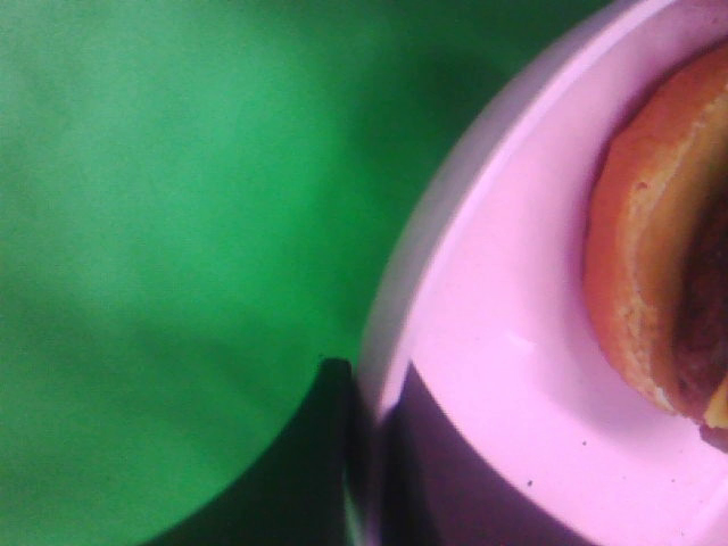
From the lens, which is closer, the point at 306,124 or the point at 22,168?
the point at 22,168

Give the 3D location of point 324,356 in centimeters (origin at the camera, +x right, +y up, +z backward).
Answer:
(-1.6, -4.3, -23.4)

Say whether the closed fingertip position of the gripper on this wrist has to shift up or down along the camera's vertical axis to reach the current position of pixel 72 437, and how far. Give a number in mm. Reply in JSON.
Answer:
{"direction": "down", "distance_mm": 29}

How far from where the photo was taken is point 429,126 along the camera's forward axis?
0.224 m

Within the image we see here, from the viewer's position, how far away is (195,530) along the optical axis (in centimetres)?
6.0

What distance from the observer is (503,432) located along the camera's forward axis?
13.8 centimetres

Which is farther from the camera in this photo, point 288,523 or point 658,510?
point 658,510

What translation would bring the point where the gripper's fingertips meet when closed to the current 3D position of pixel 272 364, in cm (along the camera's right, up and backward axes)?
(-3.6, -1.2, -10.1)

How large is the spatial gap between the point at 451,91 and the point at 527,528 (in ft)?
0.609

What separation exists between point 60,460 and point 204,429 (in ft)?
0.154

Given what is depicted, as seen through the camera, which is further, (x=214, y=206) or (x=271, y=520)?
(x=214, y=206)

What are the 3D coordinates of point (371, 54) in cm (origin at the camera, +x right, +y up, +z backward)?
(0.2, 7.0, -20.0)

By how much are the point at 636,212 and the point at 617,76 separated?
0.030 meters

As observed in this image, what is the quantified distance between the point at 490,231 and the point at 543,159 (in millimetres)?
19

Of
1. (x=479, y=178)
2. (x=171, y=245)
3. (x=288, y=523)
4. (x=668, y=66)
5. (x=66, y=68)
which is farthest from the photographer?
(x=171, y=245)

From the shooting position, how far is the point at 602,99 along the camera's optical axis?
12.5cm

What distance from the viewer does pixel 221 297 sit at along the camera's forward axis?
200 mm

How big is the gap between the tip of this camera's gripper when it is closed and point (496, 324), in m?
0.035

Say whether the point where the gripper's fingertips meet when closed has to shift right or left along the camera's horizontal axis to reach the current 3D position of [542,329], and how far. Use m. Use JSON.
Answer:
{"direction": "right", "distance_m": 0.043}

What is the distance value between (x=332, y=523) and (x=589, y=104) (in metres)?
0.101

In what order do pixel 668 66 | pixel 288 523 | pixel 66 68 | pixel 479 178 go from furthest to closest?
pixel 66 68 > pixel 668 66 > pixel 479 178 > pixel 288 523

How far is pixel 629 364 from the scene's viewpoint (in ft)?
0.458

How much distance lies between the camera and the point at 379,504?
0.322 feet

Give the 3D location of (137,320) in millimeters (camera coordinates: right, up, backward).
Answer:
(-74, -22, -186)

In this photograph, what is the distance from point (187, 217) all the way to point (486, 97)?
0.426 ft

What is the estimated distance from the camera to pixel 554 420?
0.145 meters

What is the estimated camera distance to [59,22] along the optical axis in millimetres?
149
